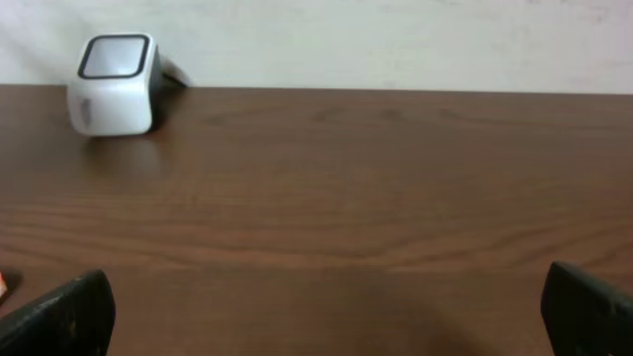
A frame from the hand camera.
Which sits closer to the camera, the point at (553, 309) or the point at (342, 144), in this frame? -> the point at (553, 309)
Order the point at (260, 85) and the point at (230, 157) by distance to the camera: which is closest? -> the point at (230, 157)
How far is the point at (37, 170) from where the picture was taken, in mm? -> 423 millimetres
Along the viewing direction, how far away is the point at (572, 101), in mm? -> 554 millimetres
